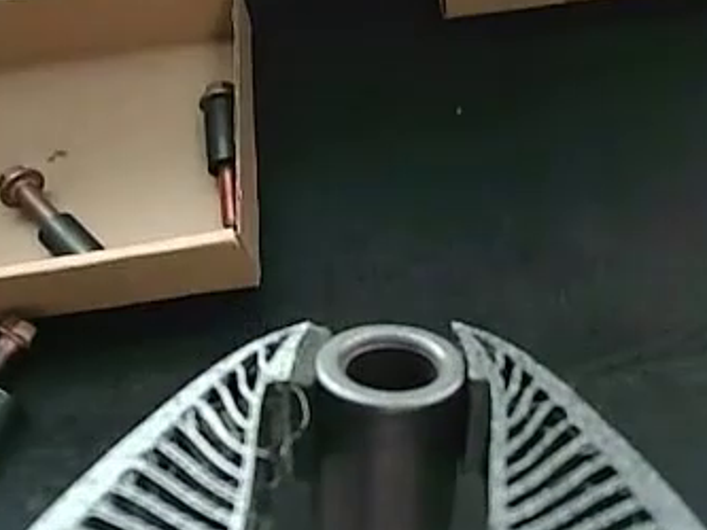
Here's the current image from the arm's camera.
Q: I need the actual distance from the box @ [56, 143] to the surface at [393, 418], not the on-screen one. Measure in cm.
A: 40.0 cm
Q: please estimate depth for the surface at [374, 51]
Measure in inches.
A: 19.2 in
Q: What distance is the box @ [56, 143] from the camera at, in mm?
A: 482 mm
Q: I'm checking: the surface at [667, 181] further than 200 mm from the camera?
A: yes
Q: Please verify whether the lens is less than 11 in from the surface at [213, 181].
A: no
